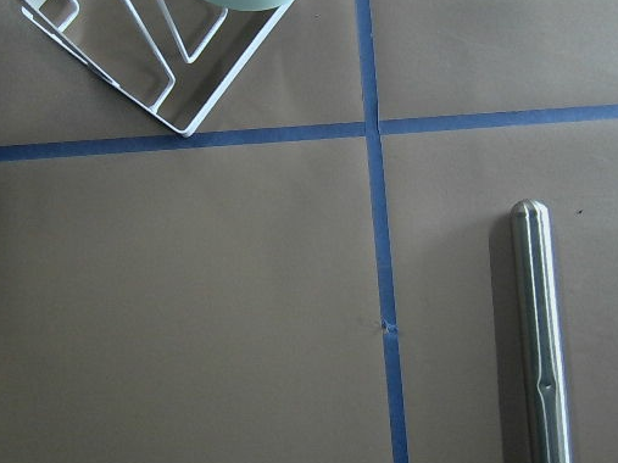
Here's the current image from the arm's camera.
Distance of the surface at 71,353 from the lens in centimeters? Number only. 36.7
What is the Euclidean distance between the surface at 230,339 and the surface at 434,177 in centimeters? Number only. 17.2
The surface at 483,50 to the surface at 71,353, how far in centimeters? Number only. 33.8
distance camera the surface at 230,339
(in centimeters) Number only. 37.1
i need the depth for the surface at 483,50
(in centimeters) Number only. 38.2
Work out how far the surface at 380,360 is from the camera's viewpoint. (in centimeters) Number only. 37.3
